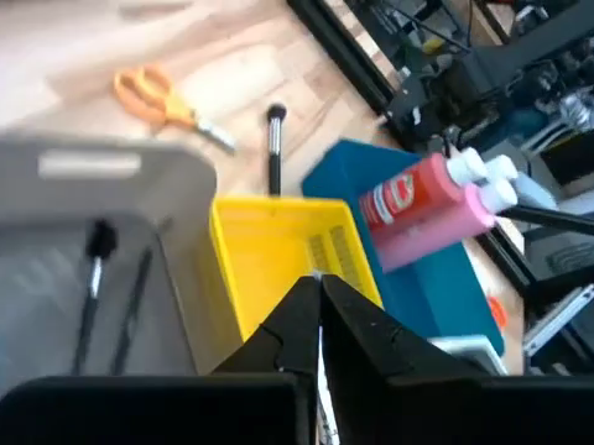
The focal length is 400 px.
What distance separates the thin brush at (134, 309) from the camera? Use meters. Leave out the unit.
0.271
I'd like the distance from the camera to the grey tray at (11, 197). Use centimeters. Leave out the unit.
22.4
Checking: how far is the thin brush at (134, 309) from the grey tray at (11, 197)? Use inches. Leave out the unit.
4.0
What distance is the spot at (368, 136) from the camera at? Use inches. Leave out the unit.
23.4
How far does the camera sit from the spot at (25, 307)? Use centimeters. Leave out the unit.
23.1
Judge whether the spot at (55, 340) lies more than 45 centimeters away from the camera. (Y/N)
N.
